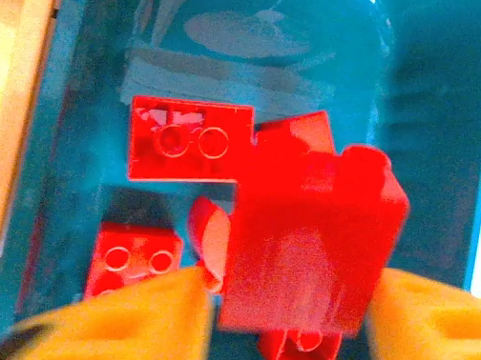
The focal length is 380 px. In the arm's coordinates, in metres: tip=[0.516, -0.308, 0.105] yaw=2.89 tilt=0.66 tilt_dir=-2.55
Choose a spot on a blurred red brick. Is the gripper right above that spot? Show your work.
Blurred red brick: pixel (313, 243)
Spot straight below the gripper: (288, 286)
Error right in the picture ≈ -0.004 m
Error up in the picture ≈ 0.015 m
Picture right, in the arm's axes = (cos(yaw), sin(yaw)) = (cos(2.89), sin(2.89)) = (-0.969, 0.249)
Picture up, in the arm's axes = (-sin(yaw), cos(yaw)) = (-0.249, -0.969)
Move = error right × picture right + error up × picture up = -0.004 × (-0.969, 0.249) + 0.015 × (-0.249, -0.969) = (0.000, -0.016) m
Target = tip + move = (0.516, -0.308) + (0.000, -0.016) = (0.516, -0.324) m
Distance to move = √(0.000² + (-0.016)²) = 0.016 m
Lined up (within 0.02 m)? 0.016 < 0.02, so yes
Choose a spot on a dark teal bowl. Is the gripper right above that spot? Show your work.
Dark teal bowl: pixel (437, 109)
Spot straight below the gripper: (288, 286)
Error right in the picture ≈ 0.107 m
Error up in the picture ≈ 0.054 m
Picture right, in the arm's axes = (cos(yaw), sin(yaw)) = (cos(2.89), sin(2.89)) = (-0.969, 0.249)
Picture up, in the arm's axes = (-sin(yaw), cos(yaw)) = (-0.249, -0.969)
Move = error right × picture right + error up × picture up = 0.107 × (-0.969, 0.249) + 0.054 × (-0.249, -0.969) = (-0.117, -0.026) m
Target = tip + move = (0.516, -0.308) + (-0.117, -0.026) = (0.399, -0.334) m
Distance to move = √((-0.117)² + (-0.026)²) = 0.120 m
Lined up (within 0.02 m)? 0.120 ≥ 0.02, so no
